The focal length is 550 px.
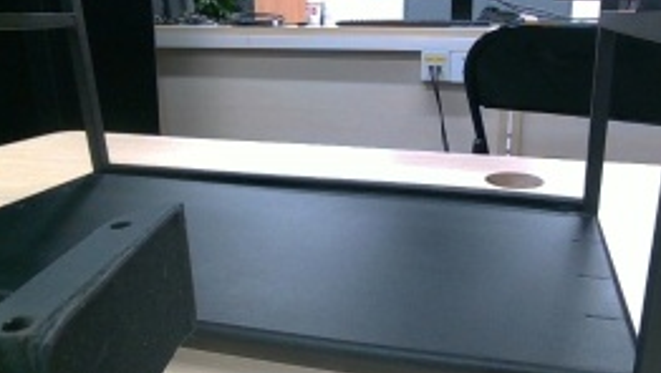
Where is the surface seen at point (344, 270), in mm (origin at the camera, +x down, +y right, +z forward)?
(41, 7, 266)

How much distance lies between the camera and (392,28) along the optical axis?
1614mm

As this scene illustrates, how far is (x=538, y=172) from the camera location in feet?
1.514

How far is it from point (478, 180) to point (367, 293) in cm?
23.3

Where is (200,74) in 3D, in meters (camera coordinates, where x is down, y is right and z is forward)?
(-0.358, -0.408, 1.806)

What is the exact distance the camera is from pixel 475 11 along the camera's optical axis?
2.007 m

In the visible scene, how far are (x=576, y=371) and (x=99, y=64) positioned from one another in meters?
1.474

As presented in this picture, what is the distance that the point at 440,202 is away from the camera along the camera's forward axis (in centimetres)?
35.5

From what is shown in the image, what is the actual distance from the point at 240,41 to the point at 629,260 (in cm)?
157.9

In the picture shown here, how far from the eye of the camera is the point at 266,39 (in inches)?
66.90

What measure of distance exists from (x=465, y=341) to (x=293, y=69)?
1575 millimetres

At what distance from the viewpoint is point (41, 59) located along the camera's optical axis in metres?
1.459

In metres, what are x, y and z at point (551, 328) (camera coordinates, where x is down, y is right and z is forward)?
(0.056, 0.086, 0.206)

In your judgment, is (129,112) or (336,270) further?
(129,112)

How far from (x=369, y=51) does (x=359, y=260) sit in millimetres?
1429

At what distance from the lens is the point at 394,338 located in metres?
0.207

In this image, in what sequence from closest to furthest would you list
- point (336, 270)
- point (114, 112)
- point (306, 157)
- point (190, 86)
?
point (336, 270), point (306, 157), point (114, 112), point (190, 86)

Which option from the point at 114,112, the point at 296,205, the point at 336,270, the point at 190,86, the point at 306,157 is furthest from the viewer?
the point at 190,86

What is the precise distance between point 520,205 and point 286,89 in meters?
1.449

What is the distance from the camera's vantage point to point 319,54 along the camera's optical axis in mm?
1679

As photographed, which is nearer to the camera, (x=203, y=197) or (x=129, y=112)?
(x=203, y=197)

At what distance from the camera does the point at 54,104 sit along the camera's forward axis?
57.90 inches
